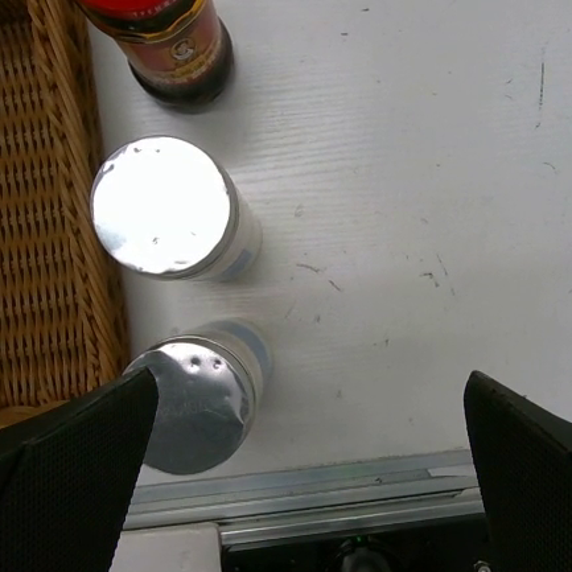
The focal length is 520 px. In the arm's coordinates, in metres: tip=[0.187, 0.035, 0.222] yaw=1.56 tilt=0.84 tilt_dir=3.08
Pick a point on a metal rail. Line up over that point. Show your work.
Metal rail: at (436, 482)
Going straight down, the gripper lands at: (306, 332)
Gap right in the image ≈ 0.099 m
Gap up in the image ≈ -0.114 m
Image right, in the arm's axes = (cos(yaw), sin(yaw)) = (cos(1.56), sin(1.56)) = (0.011, 1.000)
Image up, in the arm's axes = (-sin(yaw), cos(yaw)) = (-1.000, 0.011)
Move = gap right · image right + gap up · image up = 0.099 · (0.011, 1.000) + (-0.114) · (-1.000, 0.011) = (0.115, 0.098) m
Target = tip + move = (0.187, 0.035) + (0.115, 0.098) = (0.302, 0.133) m
Length of the move = √(0.115² + 0.098²) = 0.151 m
Lined up to begin with (within 0.02 m)? 0.151 ≥ 0.02, so no
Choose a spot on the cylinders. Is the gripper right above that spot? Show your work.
Cylinders: at (168, 208)
Going straight down, the gripper lands at: (306, 332)
Gap right in the image ≈ -0.057 m
Gap up in the image ≈ 0.060 m
Image right, in the arm's axes = (cos(yaw), sin(yaw)) = (cos(1.56), sin(1.56)) = (0.011, 1.000)
Image up, in the arm's axes = (-sin(yaw), cos(yaw)) = (-1.000, 0.011)
Move = gap right · image right + gap up · image up = -0.057 · (0.011, 1.000) + 0.060 · (-1.000, 0.011) = (-0.061, -0.056) m
Target = tip + move = (0.187, 0.035) + (-0.061, -0.056) = (0.126, -0.021) m
Length of the move = √((-0.061)² + (-0.056)²) = 0.083 m
Lined up (within 0.02 m)? 0.083 ≥ 0.02, so no
